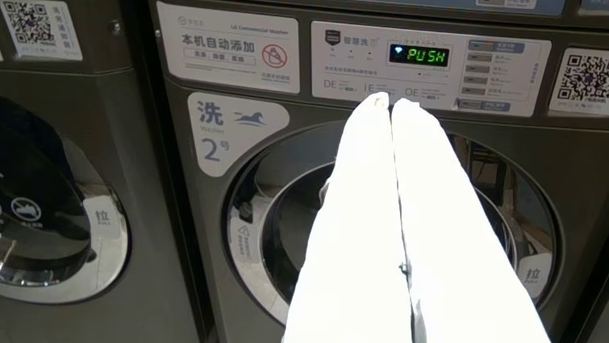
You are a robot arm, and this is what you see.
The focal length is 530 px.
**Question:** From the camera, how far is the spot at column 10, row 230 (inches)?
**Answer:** 41 in

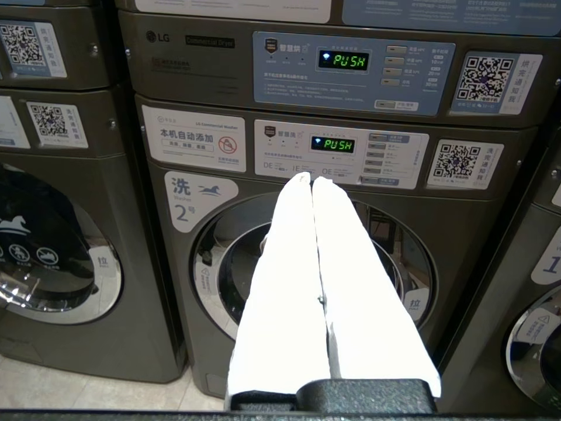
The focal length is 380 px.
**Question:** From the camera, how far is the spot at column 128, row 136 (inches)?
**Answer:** 30 in

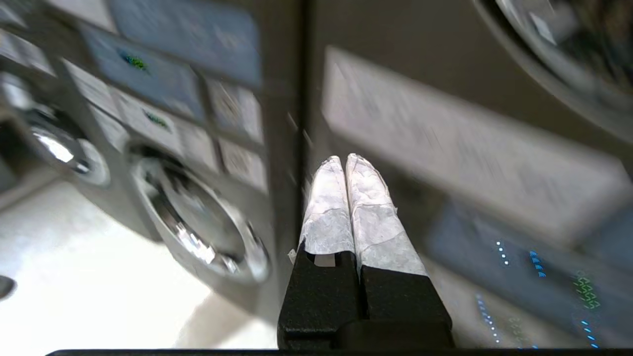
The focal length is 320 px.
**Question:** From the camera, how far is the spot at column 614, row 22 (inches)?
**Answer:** 8 in

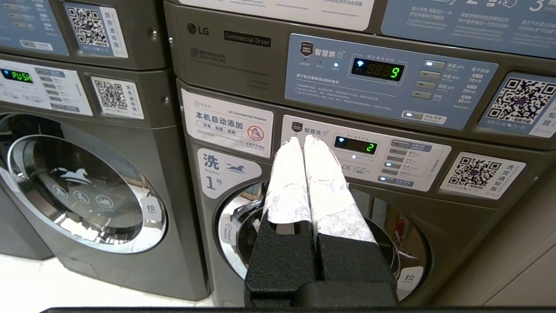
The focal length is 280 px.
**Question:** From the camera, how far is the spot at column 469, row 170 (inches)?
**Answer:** 19 in

